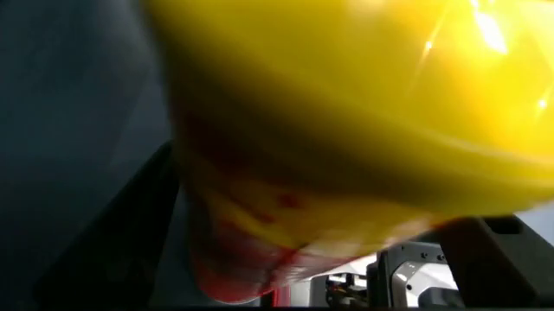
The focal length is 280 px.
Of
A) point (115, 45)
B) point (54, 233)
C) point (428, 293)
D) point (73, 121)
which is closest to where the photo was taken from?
point (54, 233)

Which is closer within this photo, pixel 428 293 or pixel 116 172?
pixel 116 172

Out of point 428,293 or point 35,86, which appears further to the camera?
point 428,293

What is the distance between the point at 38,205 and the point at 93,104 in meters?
0.09

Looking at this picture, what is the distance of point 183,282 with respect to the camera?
7.68 inches

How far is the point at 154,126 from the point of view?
245 millimetres

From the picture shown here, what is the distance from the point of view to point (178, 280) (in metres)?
0.20

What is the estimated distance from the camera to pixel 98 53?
0.905 feet

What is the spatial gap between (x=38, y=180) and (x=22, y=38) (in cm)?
16.2

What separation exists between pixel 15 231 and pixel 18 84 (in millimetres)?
133

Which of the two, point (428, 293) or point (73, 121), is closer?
point (73, 121)

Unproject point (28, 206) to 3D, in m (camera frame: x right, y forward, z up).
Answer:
(-0.170, 0.196, -0.030)

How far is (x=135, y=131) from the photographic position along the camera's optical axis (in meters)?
0.24

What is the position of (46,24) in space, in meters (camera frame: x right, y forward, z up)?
(-0.228, 0.283, 0.138)

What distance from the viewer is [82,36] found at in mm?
284

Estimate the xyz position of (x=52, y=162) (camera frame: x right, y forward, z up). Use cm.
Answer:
(-16.5, 21.2, 0.0)

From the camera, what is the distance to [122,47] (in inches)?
11.29

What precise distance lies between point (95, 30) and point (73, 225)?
20.9cm

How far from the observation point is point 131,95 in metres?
0.26

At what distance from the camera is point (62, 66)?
25.9cm

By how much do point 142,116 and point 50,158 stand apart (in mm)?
74

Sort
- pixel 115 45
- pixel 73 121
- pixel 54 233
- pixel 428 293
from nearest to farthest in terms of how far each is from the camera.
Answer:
pixel 54 233
pixel 73 121
pixel 115 45
pixel 428 293
